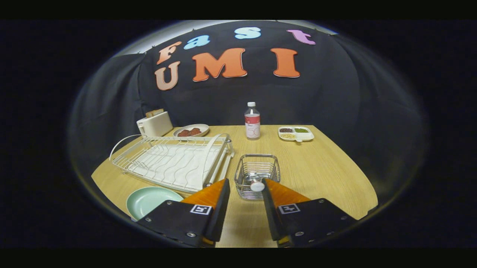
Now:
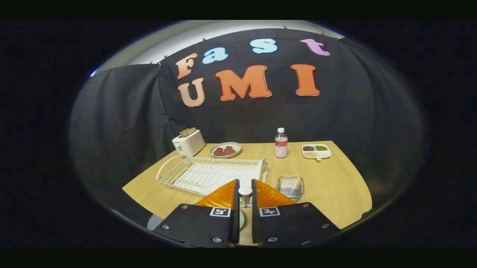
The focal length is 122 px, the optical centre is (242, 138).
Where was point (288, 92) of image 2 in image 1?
[265, 73]
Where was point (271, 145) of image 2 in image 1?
[243, 126]
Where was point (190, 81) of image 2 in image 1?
[167, 65]
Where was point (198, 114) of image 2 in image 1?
[170, 97]
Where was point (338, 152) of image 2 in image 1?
[322, 136]
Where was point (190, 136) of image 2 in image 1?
[155, 117]
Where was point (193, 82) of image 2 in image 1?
[169, 65]
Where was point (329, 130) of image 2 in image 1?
[311, 113]
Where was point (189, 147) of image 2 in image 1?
[153, 128]
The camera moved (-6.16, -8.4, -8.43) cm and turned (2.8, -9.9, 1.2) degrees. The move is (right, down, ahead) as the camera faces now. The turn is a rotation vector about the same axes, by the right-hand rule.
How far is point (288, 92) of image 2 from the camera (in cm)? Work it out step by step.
Same point in image 1: (265, 73)
Lens distortion: too large to triangulate
Depth by eye ≈ 69.2 cm
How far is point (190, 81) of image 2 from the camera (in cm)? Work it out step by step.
Same point in image 1: (167, 65)
Lens distortion: too large to triangulate
Depth by eye ≈ 87.1 cm
